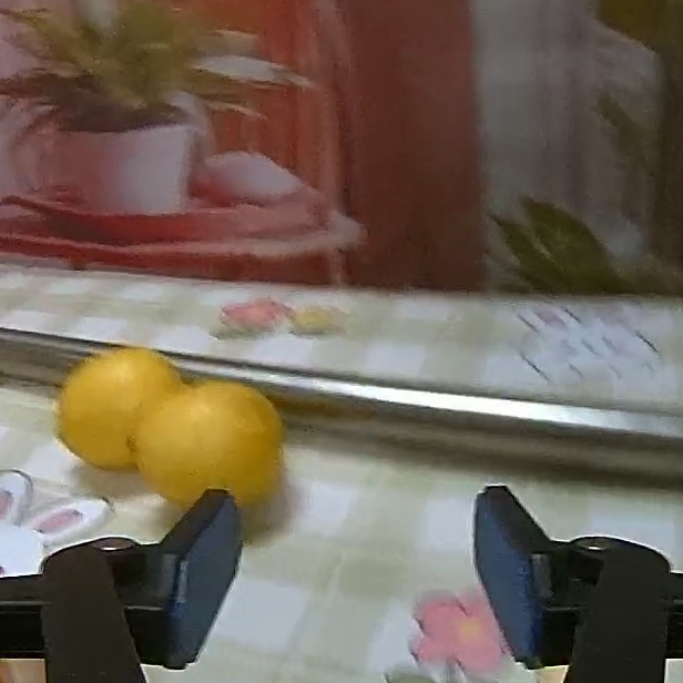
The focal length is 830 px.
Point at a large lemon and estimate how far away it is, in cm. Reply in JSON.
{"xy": [108, 395], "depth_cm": 35.3}
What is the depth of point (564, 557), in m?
0.103
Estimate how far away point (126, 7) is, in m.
0.672
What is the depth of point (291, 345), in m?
0.470
